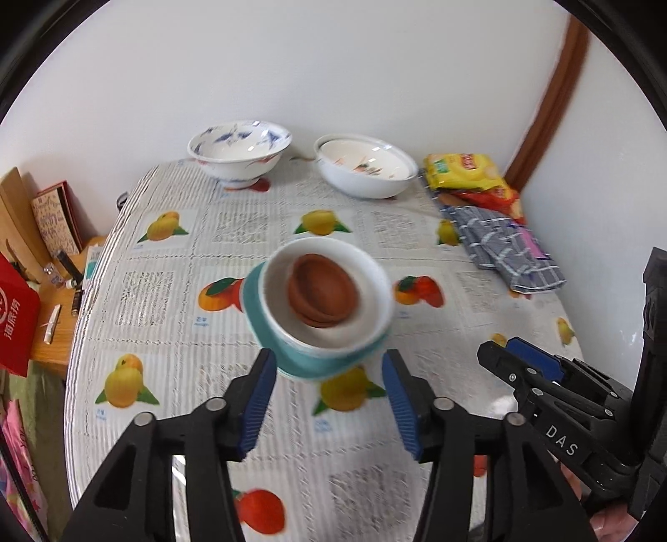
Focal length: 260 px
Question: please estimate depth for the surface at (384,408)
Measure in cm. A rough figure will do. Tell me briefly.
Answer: It's about 25 cm away.

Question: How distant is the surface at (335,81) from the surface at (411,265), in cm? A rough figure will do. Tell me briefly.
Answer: Roughly 40 cm.

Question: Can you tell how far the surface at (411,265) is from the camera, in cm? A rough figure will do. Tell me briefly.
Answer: 37 cm.

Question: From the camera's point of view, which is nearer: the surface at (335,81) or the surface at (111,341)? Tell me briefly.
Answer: I'd say the surface at (111,341).

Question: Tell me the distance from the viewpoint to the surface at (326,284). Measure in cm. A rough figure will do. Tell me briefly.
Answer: Maybe 26 cm.

